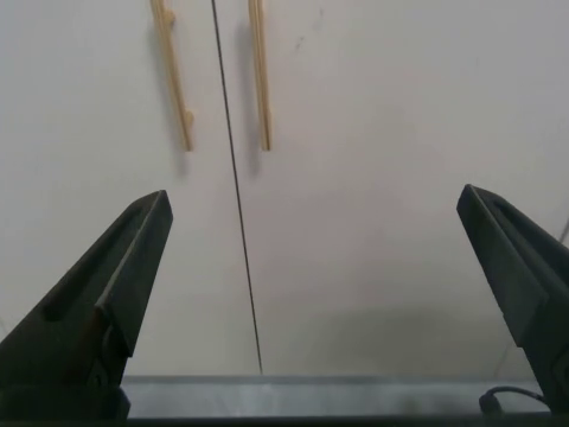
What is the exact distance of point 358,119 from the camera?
397 millimetres

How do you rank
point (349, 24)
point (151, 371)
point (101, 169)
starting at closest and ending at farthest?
1. point (349, 24)
2. point (101, 169)
3. point (151, 371)

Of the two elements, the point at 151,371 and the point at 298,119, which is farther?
the point at 151,371

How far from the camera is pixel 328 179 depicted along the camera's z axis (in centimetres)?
44.2

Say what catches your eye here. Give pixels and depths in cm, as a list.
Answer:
- cupboard doors [384,177]: 44.0 cm

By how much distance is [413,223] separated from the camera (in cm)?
48.0

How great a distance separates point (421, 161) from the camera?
0.428 m

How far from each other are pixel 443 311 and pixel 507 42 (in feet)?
1.272

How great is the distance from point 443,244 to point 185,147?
0.346 m

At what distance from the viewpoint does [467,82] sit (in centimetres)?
37.5

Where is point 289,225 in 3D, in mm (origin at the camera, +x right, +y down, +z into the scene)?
(7, 16, 482)

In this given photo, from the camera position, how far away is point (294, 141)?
0.413 meters

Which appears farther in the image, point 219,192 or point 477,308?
point 477,308

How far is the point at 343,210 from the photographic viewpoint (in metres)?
0.469

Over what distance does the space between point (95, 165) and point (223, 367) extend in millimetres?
420

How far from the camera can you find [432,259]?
0.518 m

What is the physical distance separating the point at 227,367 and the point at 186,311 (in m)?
0.162

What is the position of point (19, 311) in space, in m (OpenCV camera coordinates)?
(-0.399, 0.147, 0.574)
